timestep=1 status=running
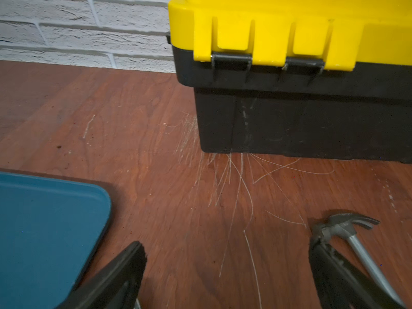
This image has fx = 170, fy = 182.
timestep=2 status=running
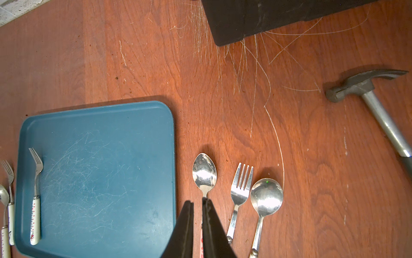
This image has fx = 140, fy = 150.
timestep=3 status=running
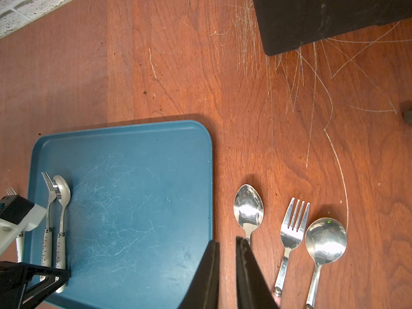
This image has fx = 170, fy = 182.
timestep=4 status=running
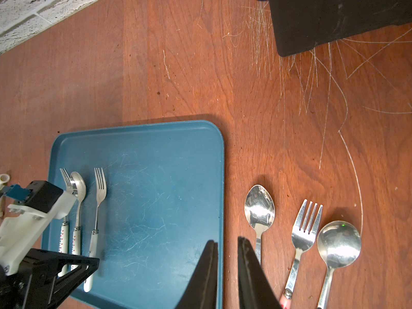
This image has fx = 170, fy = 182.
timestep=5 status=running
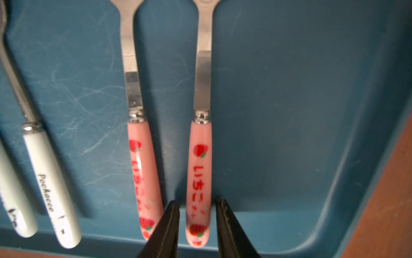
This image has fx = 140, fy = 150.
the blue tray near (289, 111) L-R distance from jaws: 4.6 centimetres right
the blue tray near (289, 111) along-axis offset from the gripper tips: 0.9 centimetres
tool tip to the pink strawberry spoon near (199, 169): 3.4 centimetres
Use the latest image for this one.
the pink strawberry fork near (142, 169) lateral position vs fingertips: 3.3 centimetres left
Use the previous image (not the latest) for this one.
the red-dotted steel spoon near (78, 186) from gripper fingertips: 34.4 centimetres
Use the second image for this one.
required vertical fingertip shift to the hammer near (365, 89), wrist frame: 5.3 centimetres up
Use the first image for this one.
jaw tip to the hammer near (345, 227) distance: 12.5 centimetres
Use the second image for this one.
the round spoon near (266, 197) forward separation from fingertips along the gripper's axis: 5.8 centimetres
